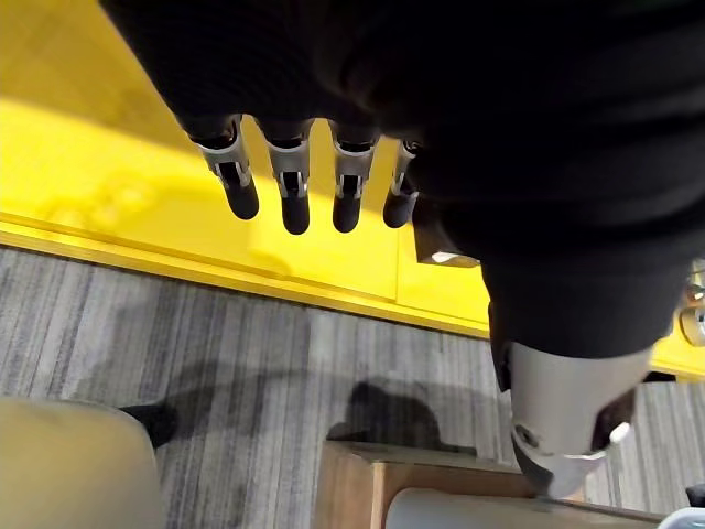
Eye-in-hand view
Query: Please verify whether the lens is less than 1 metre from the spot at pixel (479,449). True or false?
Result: True
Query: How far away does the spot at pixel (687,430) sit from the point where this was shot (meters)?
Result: Approximately 0.991 metres
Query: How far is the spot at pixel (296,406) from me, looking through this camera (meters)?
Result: Approximately 0.572 metres
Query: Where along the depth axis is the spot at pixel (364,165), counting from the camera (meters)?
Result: Approximately 0.144 metres
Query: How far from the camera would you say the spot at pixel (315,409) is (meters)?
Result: Approximately 0.582 metres
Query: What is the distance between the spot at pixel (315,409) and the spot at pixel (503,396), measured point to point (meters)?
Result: Approximately 0.433 metres
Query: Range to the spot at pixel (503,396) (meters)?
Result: Approximately 0.746 metres
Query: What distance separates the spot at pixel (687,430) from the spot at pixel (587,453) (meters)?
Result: Approximately 1.321 metres
